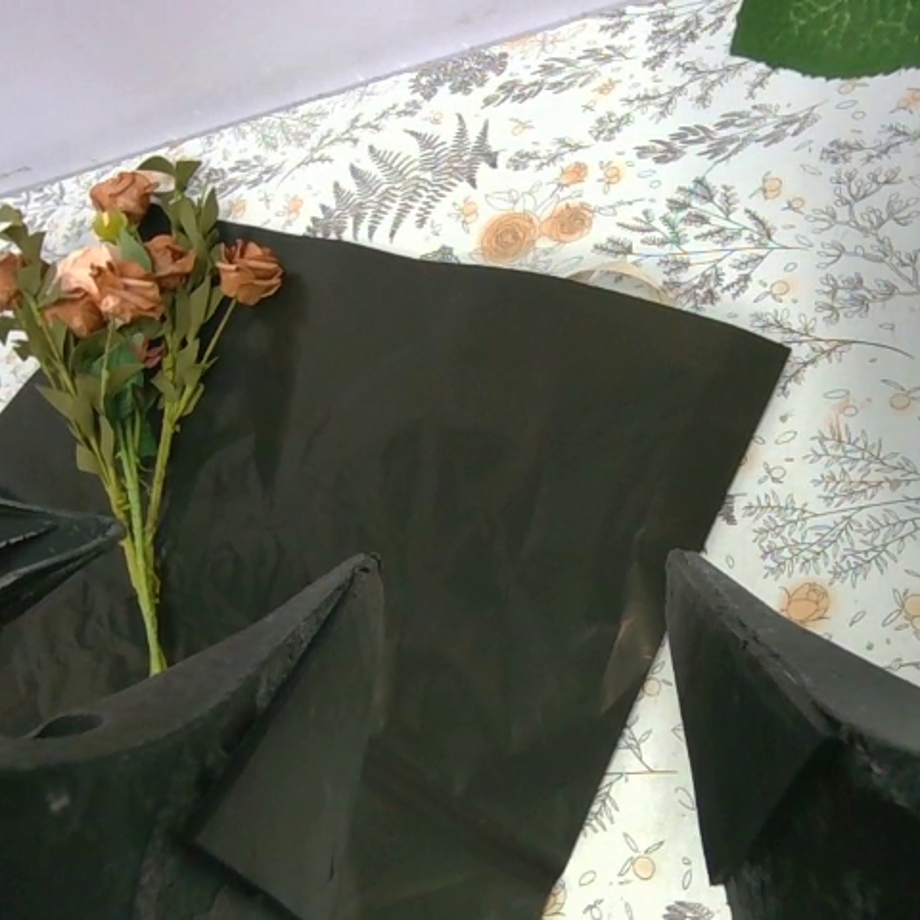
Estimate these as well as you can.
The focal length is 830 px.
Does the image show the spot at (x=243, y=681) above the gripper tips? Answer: no
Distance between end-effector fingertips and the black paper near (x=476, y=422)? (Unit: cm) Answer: 31.6
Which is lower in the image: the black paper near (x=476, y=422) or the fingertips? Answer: the fingertips
